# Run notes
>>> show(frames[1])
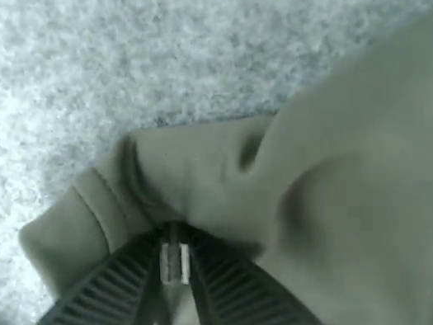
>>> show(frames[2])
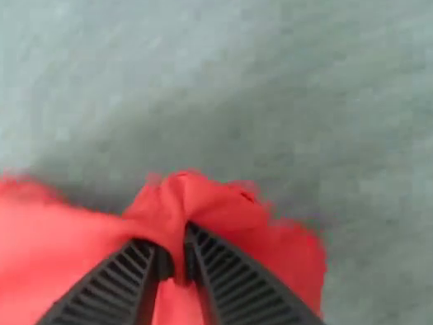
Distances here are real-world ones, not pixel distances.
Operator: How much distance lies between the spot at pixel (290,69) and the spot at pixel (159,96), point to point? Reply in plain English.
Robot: A string stretched from the spot at pixel (290,69) to the spot at pixel (159,96) would measure 9.3 cm.
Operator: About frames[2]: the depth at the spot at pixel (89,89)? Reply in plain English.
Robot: The spot at pixel (89,89) is at a depth of 27.7 cm.
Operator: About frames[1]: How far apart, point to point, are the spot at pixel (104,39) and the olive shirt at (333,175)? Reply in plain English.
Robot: The distance from the spot at pixel (104,39) to the olive shirt at (333,175) is 7.4 cm.
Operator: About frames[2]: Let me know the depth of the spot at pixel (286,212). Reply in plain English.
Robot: The spot at pixel (286,212) is at a depth of 24.2 cm.
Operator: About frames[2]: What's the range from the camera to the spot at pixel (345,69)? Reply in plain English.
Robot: The distance from the camera to the spot at pixel (345,69) is 24.7 cm.
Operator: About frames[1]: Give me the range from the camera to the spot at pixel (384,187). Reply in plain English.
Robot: The range from the camera to the spot at pixel (384,187) is 10.9 cm.
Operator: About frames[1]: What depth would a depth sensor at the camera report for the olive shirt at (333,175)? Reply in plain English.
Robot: The olive shirt at (333,175) is at a depth of 10.8 cm.
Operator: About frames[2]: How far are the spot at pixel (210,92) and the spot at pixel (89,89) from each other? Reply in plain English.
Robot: The distance of the spot at pixel (210,92) from the spot at pixel (89,89) is about 9.3 cm.
